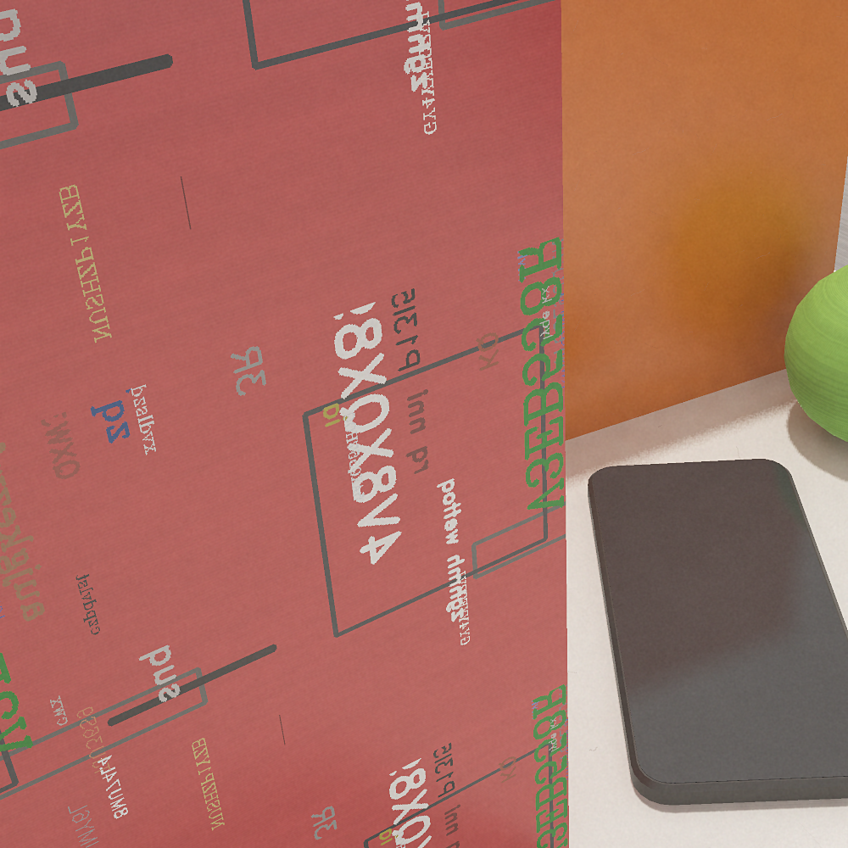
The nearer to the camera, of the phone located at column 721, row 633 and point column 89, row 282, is point column 89, row 282.
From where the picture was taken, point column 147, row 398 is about 22 cm away.
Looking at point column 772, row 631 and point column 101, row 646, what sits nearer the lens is point column 101, row 646.
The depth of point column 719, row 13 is 44 cm.
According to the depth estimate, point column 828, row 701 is 39 cm from the camera.
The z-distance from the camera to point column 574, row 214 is 46 cm.
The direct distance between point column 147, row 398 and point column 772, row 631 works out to 25 cm.
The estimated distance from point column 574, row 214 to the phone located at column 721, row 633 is 15 cm.
